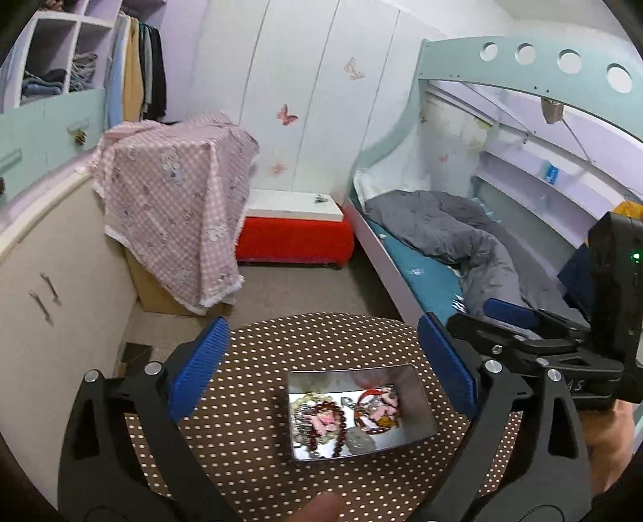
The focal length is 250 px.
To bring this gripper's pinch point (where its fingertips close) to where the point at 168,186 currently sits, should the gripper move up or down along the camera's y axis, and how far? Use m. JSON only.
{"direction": "up", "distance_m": 0.246}

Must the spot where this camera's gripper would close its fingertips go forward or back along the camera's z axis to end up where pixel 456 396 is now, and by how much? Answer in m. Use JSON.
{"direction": "back", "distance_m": 0.062}

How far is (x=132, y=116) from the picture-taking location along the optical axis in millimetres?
701

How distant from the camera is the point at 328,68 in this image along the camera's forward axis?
1192mm

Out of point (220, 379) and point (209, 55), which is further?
point (209, 55)

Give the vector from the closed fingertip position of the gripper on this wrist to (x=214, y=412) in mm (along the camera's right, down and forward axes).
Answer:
(-120, 148, 82)

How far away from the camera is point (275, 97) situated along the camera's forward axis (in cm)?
123.8

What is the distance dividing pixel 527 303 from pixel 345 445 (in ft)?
3.68

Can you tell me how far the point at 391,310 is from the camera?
141.4cm

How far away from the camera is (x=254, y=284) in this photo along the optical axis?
1.37m

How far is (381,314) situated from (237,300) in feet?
2.63

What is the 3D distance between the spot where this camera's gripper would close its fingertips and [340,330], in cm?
24.2

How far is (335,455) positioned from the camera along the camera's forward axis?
0.20 metres

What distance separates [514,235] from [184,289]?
2.13 meters

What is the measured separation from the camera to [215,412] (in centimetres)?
21.3

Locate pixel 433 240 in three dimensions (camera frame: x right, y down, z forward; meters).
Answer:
(0.550, -0.040, 1.150)

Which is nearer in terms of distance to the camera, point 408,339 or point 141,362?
point 408,339

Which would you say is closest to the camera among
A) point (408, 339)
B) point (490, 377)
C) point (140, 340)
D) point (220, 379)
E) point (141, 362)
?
point (490, 377)

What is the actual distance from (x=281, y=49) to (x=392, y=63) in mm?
704

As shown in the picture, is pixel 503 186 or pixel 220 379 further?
pixel 503 186

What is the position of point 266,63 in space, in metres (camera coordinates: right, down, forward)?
(-0.321, -1.054, 1.099)

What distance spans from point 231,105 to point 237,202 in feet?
2.00

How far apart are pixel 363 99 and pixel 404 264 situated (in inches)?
41.22

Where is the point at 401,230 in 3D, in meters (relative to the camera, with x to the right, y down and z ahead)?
(0.408, -0.094, 1.252)

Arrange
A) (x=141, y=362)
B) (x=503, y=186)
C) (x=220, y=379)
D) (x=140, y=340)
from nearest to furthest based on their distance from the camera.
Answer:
(x=220, y=379)
(x=141, y=362)
(x=140, y=340)
(x=503, y=186)

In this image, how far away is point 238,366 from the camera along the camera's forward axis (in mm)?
272

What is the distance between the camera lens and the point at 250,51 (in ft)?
3.37
